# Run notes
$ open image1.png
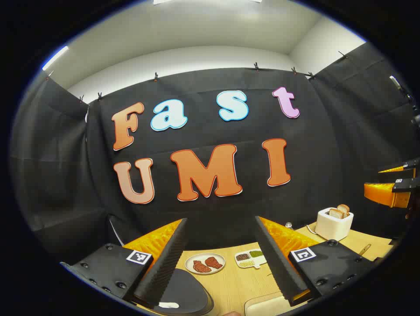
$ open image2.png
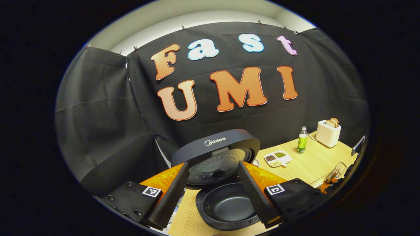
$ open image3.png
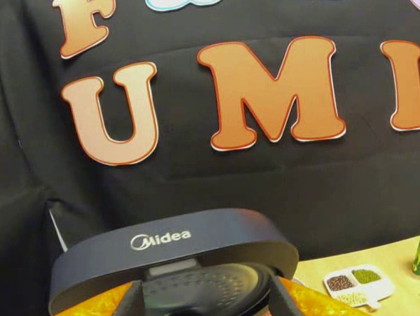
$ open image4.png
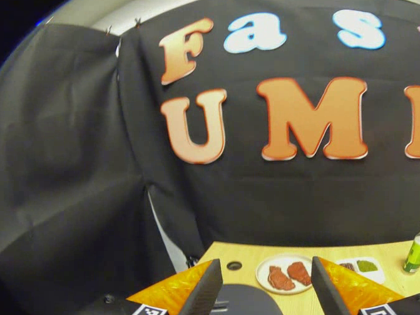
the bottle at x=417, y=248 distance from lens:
25.3cm
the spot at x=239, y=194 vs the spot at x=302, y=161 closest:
The spot at x=302, y=161
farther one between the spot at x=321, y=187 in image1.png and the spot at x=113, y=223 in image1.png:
The spot at x=113, y=223 in image1.png
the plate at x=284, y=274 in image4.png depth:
49.6cm
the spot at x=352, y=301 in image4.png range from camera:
5.4cm
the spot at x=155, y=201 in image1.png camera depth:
75.0cm
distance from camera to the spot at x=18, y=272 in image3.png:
61.8cm
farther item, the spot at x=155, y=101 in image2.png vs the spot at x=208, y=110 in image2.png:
The spot at x=155, y=101 in image2.png
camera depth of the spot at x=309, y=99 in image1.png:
68.6cm
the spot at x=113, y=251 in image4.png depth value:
76.9cm
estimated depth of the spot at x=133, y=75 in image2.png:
74.7cm
